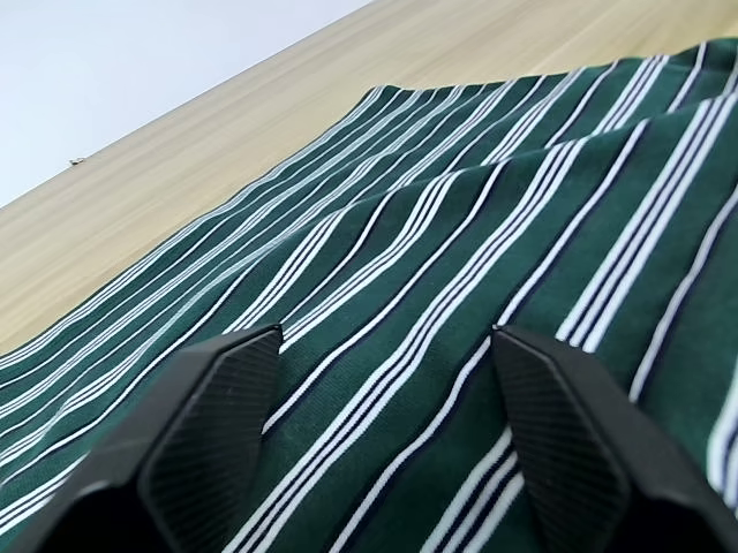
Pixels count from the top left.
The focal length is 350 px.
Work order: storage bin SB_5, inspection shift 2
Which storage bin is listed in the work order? SB_5
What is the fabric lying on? The fabric is lying on a light wood-grain surface.
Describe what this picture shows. A dark green cloth with white and navy stripes is spread over a light wooden surface, with two dark ribbed gripper fingers in the foreground.
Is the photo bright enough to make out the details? Yes, the scene is well lit and the details are easy to make out.
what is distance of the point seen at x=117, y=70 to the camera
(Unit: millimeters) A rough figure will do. Around 503 mm
